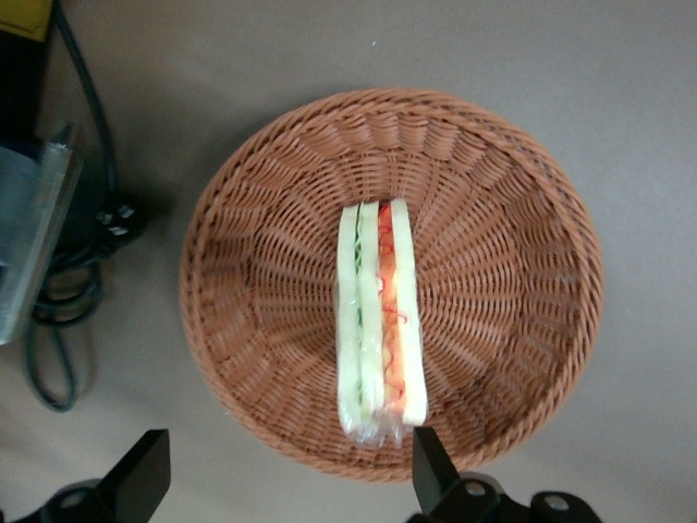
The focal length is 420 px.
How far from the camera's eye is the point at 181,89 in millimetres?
311

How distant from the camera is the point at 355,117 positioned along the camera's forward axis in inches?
10.49

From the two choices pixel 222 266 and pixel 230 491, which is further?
pixel 230 491

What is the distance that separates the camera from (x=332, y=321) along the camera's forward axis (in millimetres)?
328

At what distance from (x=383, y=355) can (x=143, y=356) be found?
24.9 centimetres

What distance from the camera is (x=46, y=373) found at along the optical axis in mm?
389

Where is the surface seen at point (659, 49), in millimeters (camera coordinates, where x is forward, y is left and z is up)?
(282, -206, 146)

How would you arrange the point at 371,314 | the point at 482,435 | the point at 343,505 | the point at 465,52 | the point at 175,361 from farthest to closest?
the point at 343,505 > the point at 175,361 > the point at 482,435 > the point at 465,52 > the point at 371,314

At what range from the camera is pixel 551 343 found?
306mm

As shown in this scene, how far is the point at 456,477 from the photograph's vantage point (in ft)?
0.368

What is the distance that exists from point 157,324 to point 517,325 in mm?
302

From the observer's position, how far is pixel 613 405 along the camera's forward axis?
1.172 feet

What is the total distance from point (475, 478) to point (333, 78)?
0.898 ft

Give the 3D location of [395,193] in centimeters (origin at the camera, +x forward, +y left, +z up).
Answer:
(30.4, -3.2, 5.3)

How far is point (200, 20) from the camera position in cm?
29.7

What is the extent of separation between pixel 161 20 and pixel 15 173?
14.4 cm

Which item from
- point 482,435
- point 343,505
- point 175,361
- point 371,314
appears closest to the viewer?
point 371,314

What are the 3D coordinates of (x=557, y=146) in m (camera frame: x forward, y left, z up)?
(0.303, -0.148, 0.087)

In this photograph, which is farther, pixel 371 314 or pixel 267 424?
pixel 267 424

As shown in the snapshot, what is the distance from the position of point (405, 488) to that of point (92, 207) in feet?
1.216

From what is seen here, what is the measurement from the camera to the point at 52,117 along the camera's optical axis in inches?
12.77

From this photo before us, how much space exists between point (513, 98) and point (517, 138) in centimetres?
5.6

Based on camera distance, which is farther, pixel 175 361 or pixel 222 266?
pixel 175 361
